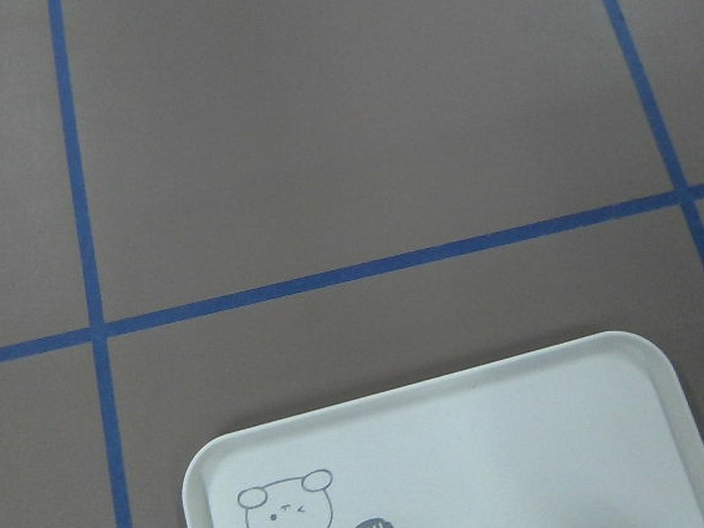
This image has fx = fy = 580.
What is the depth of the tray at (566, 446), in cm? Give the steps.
Physical size ~ 29.7 cm
Opposite edges: (210, 442), (702, 442)
Apparent size = 702 - 210 = 492 px
Distance = focal length * physical size / apparent size = 580 * 29.7 / 492 = 35.0 cm
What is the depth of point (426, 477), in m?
0.355
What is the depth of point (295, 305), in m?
0.383
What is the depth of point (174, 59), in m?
0.426
